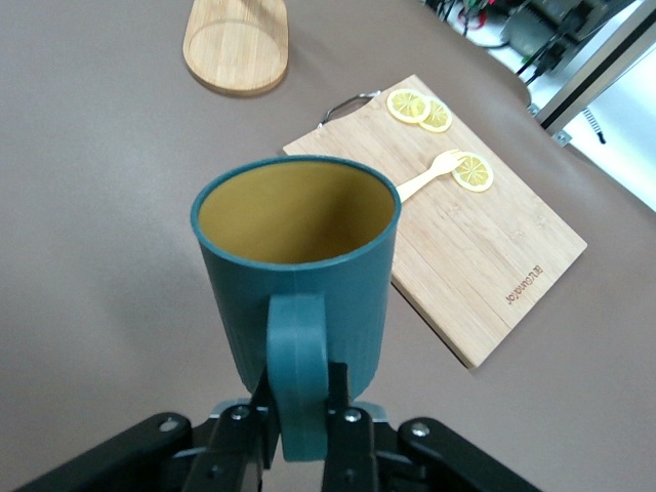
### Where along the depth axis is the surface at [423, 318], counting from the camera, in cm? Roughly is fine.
Approximately 43 cm.

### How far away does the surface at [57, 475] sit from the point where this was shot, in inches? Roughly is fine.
Approximately 4 in.

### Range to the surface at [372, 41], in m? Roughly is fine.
Approximately 0.60 m.

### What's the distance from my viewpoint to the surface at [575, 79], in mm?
Approximately 508 mm.

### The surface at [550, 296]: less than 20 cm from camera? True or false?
False.

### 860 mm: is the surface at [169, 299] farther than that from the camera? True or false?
False.

